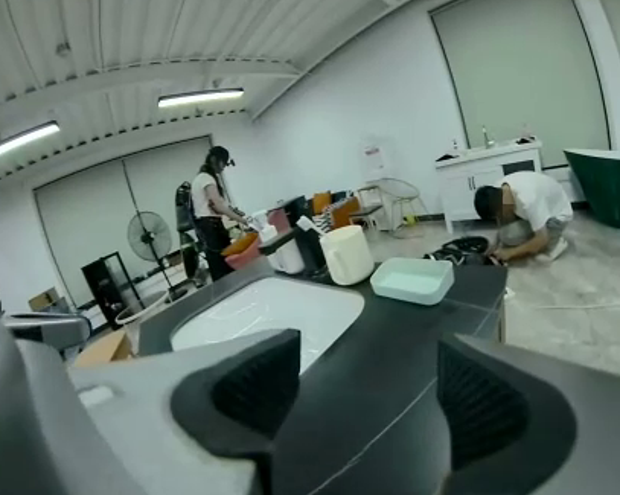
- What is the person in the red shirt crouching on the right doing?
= The person crouching on the right is wearing a white shirt, not a red one, and is bent over some dark items on the floor.
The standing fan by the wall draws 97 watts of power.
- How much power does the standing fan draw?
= 97 watts
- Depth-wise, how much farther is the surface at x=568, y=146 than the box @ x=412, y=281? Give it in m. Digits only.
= 0.91
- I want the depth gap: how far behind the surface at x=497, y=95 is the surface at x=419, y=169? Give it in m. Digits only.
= 0.99
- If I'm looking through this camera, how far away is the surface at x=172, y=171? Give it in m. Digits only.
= 4.14
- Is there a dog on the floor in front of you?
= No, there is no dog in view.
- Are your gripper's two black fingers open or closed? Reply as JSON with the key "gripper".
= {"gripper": "open"}
